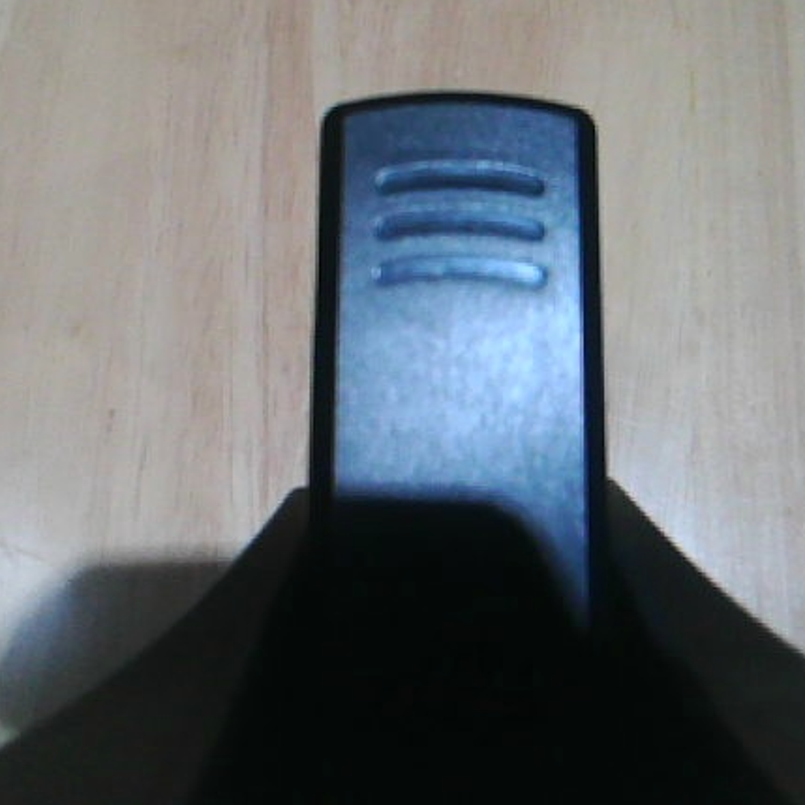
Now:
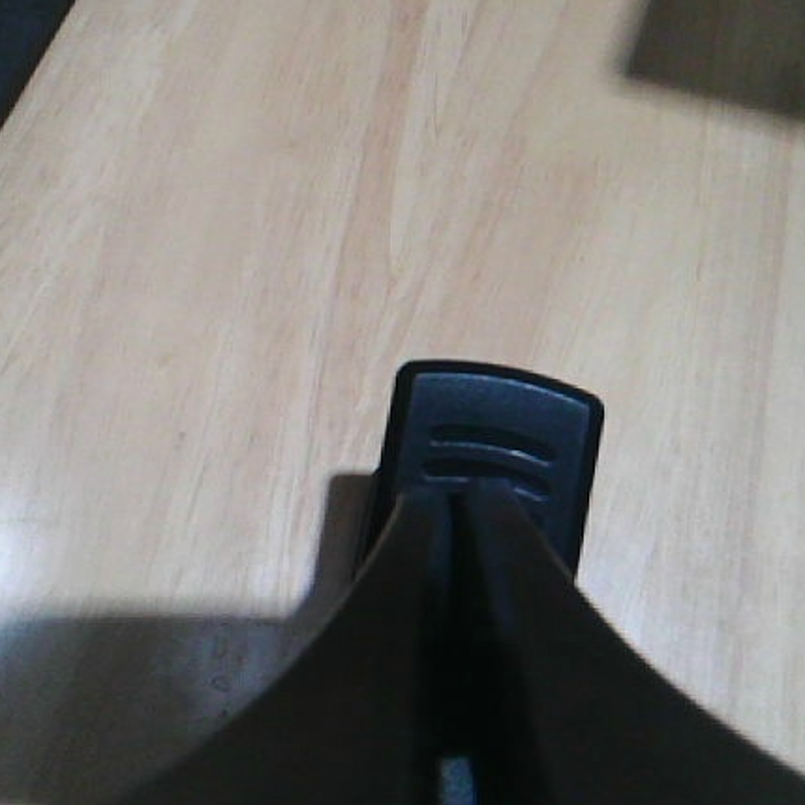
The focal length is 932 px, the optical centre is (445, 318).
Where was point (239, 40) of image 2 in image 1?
out of view
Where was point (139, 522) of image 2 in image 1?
[79, 523]
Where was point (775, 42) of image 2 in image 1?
out of view
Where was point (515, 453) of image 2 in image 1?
moved
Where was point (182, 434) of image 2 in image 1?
[112, 411]
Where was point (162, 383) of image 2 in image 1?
[78, 357]
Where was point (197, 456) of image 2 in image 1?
[134, 434]
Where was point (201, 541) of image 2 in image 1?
[156, 531]
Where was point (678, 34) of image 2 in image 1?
out of view
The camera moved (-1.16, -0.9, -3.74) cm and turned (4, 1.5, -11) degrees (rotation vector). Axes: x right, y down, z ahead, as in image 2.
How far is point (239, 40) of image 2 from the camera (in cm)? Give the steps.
Same point in image 1: out of view, so can't triangulate
Depth by eye ≈ 25.6 cm
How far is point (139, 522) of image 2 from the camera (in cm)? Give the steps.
Same point in image 1: (79, 523)
Lens distortion: small
Corrected for the turn = (79, 523) rotated by (-4, -1.5, 11) degrees = (5, 516)
Disparity in x = 5 - 139 = -134 px
Pixels from centre = 5 - 445 = -440 px
Depth = (focal length * move right - pixels from centre * move ahead) / disparity = (932 * (-1.16) - (-440) * (-3.74)) / (-134) = (-1081.12 - 1645.6) / (-134) = -2726.72 / (-134) = 20.3 cm
